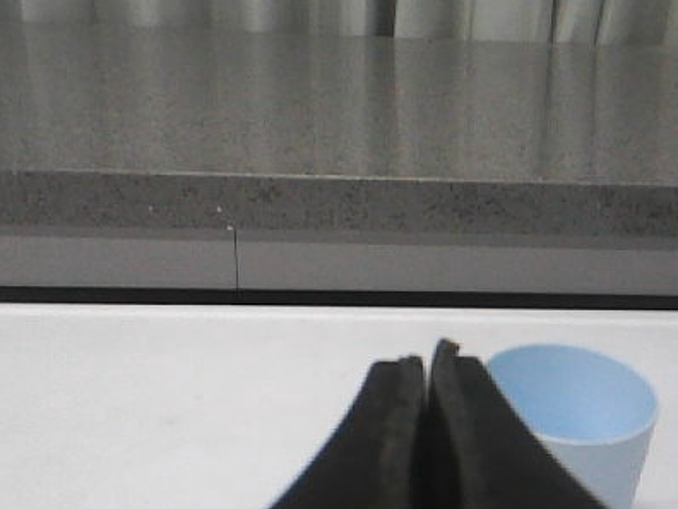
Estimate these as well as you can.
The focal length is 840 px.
(1) Work out how far the surface at x=668, y=21 is from the camera's viewpoint. Measure in cm. Digits only.
Solution: 118.0
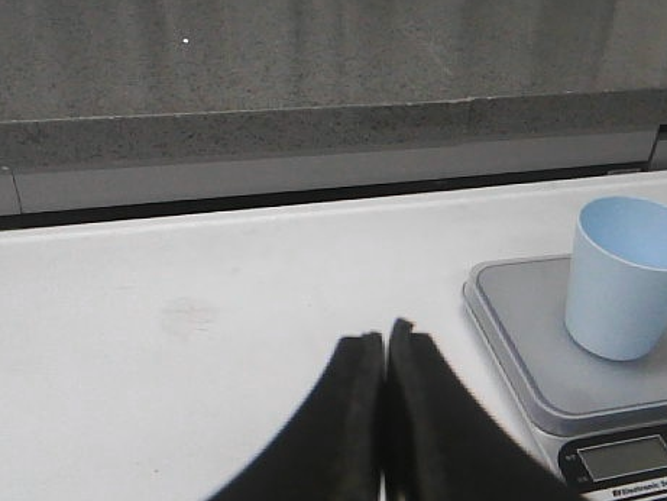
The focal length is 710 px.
(2) Work out how far the surface at x=290, y=354 is from the camera's viewpoint. Measure in cm. Digits only.
Solution: 48.7
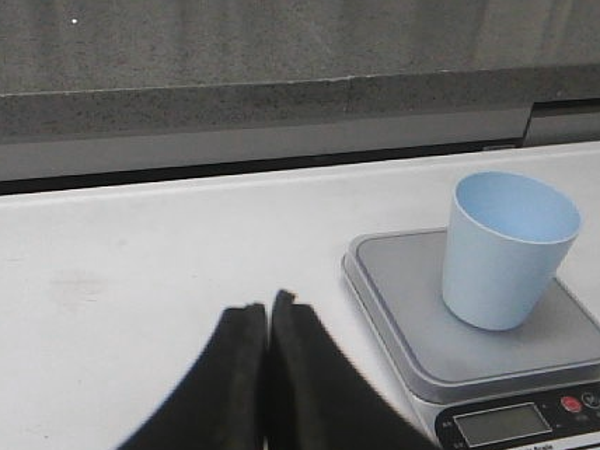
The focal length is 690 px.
(3) Work out how far the surface at x=31, y=366 is from the camera's viewpoint. Measure in cm. Digits only.
Solution: 43.6
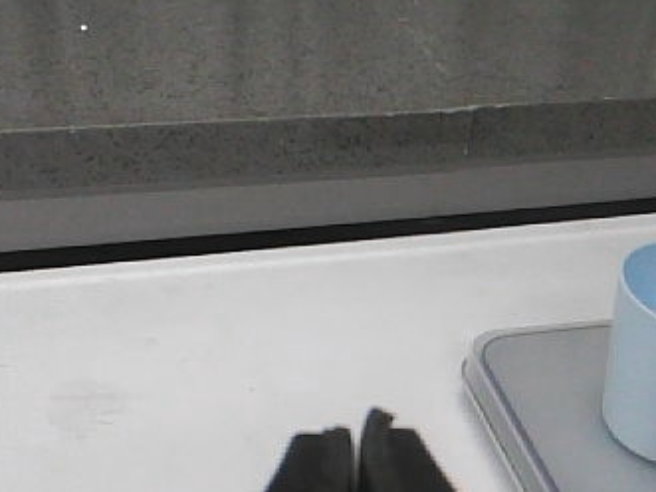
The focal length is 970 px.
(4) Work out how far the surface at x=250, y=114 is from the camera's viewpoint. Measure in cm. Digits only.
Solution: 58.8
